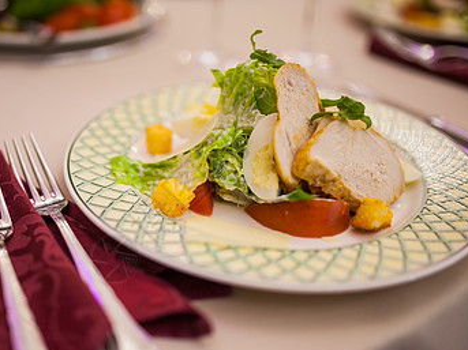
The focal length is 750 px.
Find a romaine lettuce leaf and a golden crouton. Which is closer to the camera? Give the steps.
Romaine lettuce leaf: pixel (190, 165), depth ≈ 51.9 cm
Golden crouton: pixel (373, 215), depth ≈ 46.5 cm
Compare the depths: 46.5 < 51.9
Closer to the camera: golden crouton
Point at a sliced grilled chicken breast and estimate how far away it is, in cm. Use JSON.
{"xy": [292, 119], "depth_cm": 50.1}
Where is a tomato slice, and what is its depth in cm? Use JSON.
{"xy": [303, 217], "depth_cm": 46.9}
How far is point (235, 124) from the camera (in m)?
0.520
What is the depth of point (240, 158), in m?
0.507
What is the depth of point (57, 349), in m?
0.392
